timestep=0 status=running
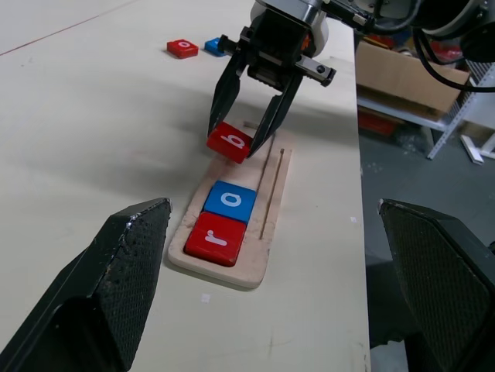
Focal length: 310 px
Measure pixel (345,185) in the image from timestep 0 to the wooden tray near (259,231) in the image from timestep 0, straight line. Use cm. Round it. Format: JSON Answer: {"estimate_cm": 11}
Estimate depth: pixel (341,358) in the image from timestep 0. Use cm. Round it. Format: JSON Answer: {"estimate_cm": 17}
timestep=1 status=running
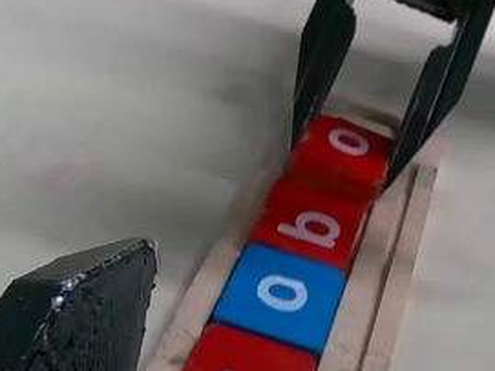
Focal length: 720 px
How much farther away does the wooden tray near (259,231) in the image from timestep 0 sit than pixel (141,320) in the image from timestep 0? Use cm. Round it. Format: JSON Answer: {"estimate_cm": 14}
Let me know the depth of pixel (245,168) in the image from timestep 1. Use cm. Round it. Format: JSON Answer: {"estimate_cm": 27}
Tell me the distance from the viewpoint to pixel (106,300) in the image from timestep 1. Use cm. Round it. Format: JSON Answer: {"estimate_cm": 9}
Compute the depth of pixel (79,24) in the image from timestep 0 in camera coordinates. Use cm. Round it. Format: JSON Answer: {"estimate_cm": 42}
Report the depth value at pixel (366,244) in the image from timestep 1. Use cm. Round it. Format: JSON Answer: {"estimate_cm": 24}
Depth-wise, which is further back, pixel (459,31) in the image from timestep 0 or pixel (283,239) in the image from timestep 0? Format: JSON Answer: {"estimate": "pixel (459,31) in the image from timestep 0"}
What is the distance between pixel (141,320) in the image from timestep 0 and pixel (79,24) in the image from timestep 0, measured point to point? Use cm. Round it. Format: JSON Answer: {"estimate_cm": 48}
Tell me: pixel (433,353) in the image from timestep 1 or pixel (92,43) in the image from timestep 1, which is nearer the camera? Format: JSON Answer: {"estimate": "pixel (433,353) in the image from timestep 1"}
